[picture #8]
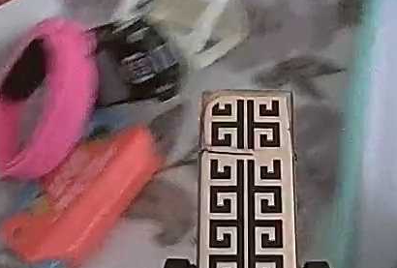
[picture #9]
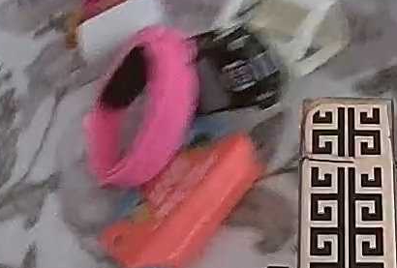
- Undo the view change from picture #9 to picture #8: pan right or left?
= left
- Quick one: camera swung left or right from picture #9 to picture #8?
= right
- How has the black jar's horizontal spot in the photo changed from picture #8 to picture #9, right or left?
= right
